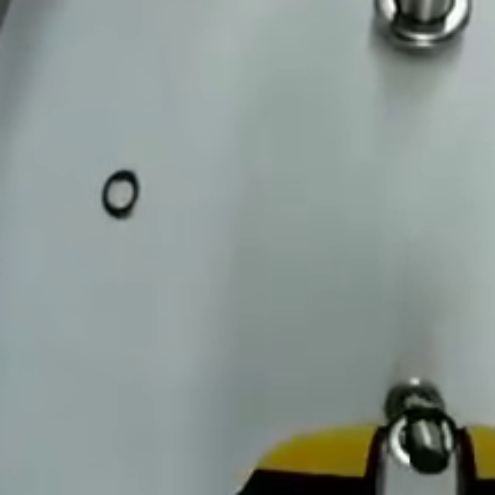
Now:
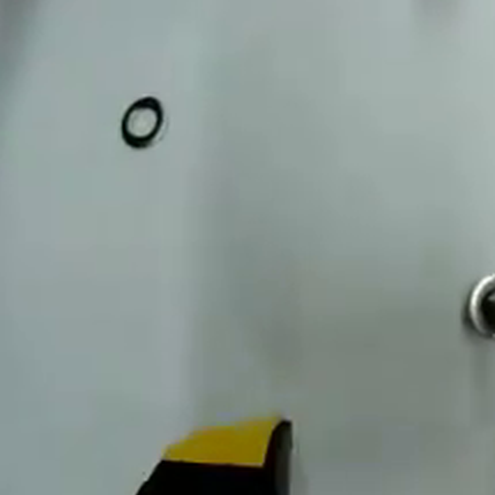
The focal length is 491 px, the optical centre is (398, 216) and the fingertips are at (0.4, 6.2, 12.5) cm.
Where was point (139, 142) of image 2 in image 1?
[117, 212]
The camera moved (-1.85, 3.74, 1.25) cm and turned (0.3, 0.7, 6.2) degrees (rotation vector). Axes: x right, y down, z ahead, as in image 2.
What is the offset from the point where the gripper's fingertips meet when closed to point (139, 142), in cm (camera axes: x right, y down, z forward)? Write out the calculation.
In image 1: (117, 212)
Lens distortion: too large to triangulate
Depth ~ 15.2 cm
Right of the camera ~ -9.0 cm
Down from the camera ~ -2.6 cm
Offset = (right, down, depth) - fingertips = (-9.0, -2.6, 15.2) - (0.4, 6.2, 12.5) = (-9.4, -8.8, 2.7) cm
Between the fingers? no
